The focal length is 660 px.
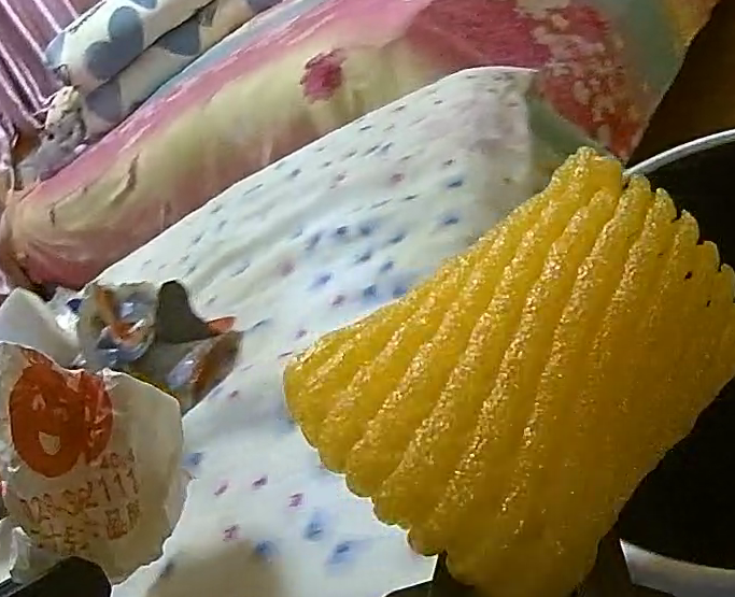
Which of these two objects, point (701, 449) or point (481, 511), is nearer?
point (481, 511)

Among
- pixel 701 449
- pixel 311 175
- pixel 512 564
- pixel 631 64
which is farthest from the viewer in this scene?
pixel 631 64

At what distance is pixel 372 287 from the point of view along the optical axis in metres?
0.256

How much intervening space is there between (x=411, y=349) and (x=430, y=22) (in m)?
0.628

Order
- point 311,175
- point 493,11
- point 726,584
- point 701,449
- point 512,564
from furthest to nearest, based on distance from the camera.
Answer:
point 493,11, point 311,175, point 701,449, point 726,584, point 512,564

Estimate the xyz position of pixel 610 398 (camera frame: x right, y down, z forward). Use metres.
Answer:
(0.035, 0.014, 0.089)

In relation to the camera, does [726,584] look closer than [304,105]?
Yes

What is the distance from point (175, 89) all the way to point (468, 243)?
1.245m

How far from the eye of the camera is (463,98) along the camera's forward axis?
14.12 inches

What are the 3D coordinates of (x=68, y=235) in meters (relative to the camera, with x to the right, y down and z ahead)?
(-0.701, -0.157, 1.424)

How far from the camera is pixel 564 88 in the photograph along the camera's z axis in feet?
2.366

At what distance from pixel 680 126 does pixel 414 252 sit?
37.90 inches

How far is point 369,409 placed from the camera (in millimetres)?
96

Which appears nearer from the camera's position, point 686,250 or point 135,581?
point 686,250

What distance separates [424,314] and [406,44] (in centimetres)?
59.6

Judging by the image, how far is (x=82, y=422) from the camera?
0.414ft

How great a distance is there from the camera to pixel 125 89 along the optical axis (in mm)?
1667

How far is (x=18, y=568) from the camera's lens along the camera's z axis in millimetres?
153

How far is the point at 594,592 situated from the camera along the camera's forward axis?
0.266ft

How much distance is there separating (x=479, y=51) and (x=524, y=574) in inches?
26.16

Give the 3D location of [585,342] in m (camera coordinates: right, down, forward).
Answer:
(0.031, 0.006, 0.091)

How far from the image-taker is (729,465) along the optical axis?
254mm
